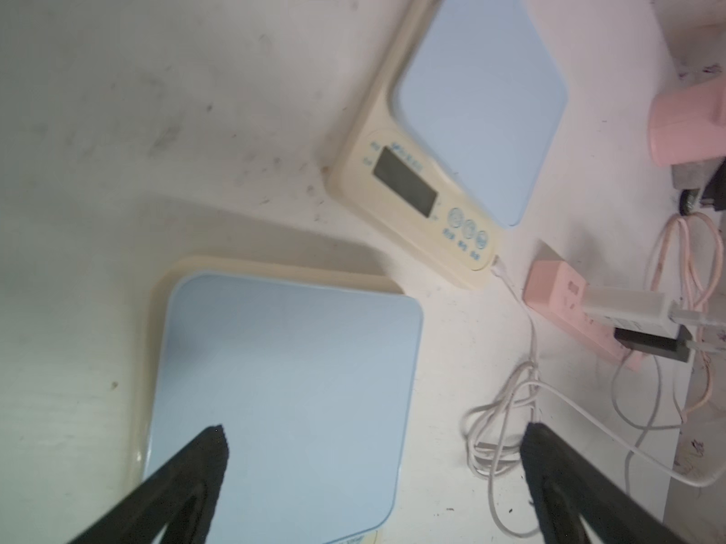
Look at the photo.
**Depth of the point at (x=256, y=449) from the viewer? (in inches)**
around 5.4 inches

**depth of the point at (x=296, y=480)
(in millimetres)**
around 149 millimetres

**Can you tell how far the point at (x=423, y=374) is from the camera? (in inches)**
around 9.0 inches

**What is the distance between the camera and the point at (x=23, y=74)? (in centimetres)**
around 11.9 centimetres

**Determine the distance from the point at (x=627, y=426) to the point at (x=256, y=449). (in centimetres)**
around 53.9 centimetres

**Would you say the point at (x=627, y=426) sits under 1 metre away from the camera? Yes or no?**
yes

